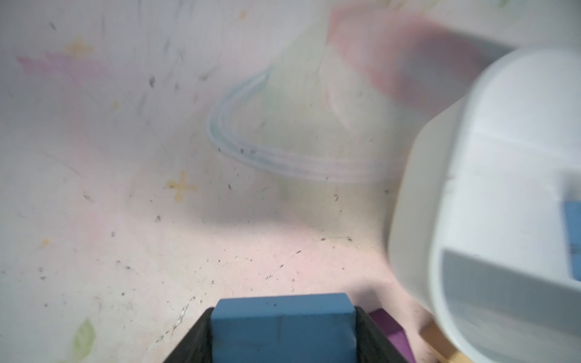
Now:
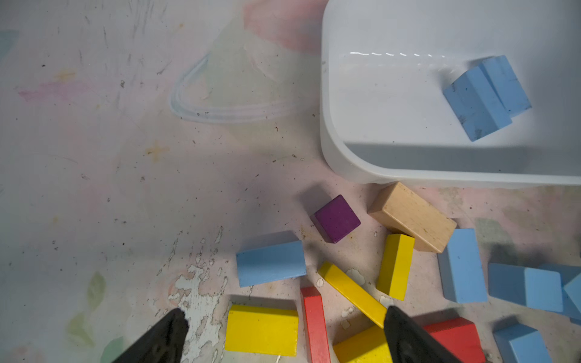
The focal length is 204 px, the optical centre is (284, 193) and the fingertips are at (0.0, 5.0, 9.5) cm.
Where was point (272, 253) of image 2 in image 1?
out of view
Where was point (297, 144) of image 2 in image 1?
[357, 225]
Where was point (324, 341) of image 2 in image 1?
out of view
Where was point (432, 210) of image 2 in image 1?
out of view
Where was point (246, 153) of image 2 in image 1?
[291, 219]
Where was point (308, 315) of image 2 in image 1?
out of view
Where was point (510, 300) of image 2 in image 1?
out of view
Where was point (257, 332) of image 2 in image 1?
out of view
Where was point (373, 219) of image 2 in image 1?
[423, 343]
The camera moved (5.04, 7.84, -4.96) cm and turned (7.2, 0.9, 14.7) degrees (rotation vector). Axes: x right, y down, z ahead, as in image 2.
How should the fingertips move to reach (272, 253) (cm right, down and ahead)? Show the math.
Match in image 1: out of view, so can't triangulate
Estimated depth ≈ 18.5 cm
Right of the camera ≈ -1.0 cm
Down from the camera ≈ 5.1 cm
From the fingertips = (right, down, depth) − fingertips = (-1.0, 5.1, 18.5) − (0.0, 5.0, 9.5) = (-1.0, 0.1, 9.0) cm
Is that point where the fingertips would close? no
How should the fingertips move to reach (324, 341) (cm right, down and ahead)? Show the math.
Match in image 1: out of view, so can't triangulate
Estimated depth ≈ 16.0 cm
Right of the camera ≈ 3.2 cm
Down from the camera ≈ 10.9 cm
From the fingertips = (right, down, depth) − fingertips = (3.2, 10.9, 16.0) − (0.0, 5.0, 9.5) = (3.2, 5.9, 6.5) cm
Is that point where the fingertips would close? no
